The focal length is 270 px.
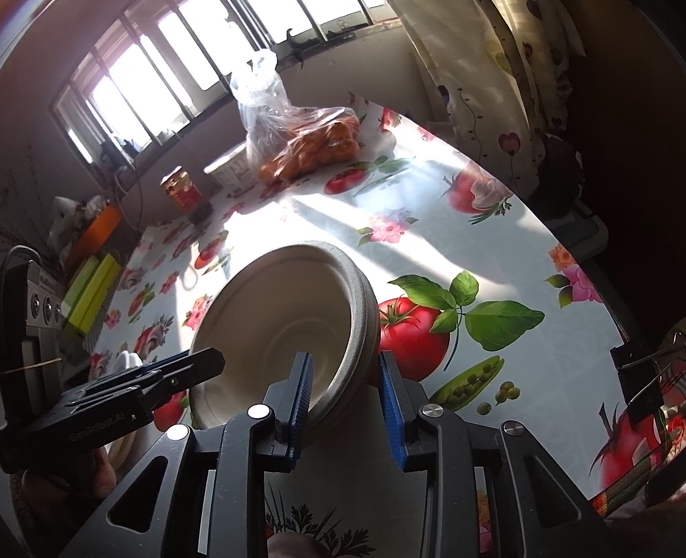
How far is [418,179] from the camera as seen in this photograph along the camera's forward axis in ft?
0.93

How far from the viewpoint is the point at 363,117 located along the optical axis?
19.31 inches

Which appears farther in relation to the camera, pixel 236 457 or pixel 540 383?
pixel 540 383

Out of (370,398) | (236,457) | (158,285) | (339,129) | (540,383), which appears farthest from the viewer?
(158,285)

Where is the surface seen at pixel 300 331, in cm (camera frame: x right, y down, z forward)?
(-2.9, 3.7, 18.6)

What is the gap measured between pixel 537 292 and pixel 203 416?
0.22m

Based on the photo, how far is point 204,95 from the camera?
0.60 meters

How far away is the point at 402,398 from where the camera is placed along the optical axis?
0.279ft

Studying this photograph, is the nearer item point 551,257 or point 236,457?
point 236,457

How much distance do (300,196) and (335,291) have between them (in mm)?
263

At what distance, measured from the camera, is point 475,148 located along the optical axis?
417mm

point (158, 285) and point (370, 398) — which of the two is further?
point (158, 285)

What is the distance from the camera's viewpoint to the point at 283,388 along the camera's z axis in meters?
0.09

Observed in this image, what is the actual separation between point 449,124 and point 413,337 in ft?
2.19

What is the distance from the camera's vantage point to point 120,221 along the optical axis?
69.4cm

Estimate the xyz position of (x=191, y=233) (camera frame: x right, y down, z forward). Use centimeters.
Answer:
(-34.2, -10.5, 54.0)

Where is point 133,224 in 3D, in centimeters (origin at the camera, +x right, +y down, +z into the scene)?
(-73.8, -20.0, 73.5)

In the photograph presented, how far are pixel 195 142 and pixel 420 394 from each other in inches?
32.73

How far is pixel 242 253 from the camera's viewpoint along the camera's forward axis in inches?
13.70

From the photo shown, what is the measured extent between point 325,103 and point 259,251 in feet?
1.63

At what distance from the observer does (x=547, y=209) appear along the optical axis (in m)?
0.50

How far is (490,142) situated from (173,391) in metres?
0.55

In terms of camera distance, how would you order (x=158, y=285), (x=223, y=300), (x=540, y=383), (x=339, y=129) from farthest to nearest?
(x=158, y=285) → (x=339, y=129) → (x=223, y=300) → (x=540, y=383)
